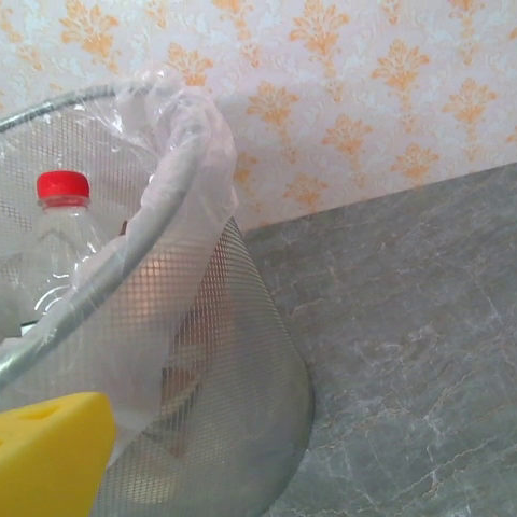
### How far do the arm's fingertips sit from the red-capped bottle (centimeters)? Return JSON.
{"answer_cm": 26.1}

